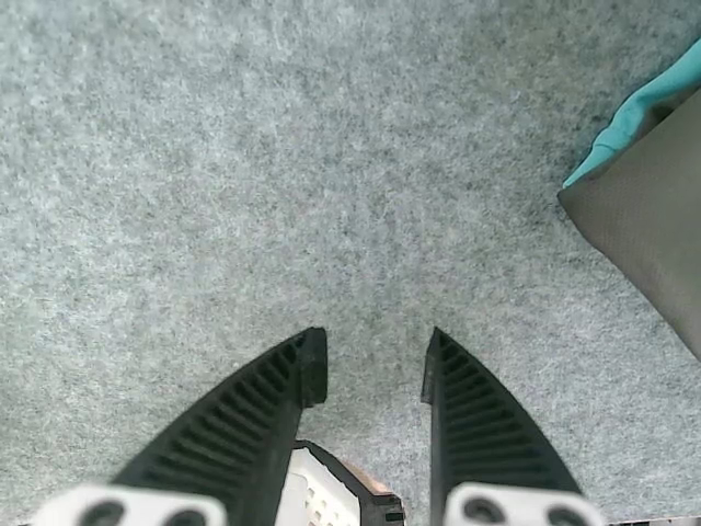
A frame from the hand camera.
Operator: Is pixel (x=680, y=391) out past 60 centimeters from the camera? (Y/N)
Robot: N.
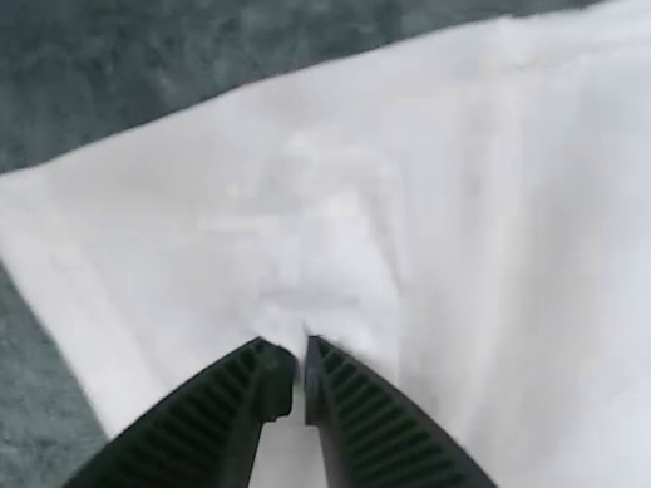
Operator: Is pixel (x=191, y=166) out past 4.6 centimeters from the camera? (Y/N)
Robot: Y.
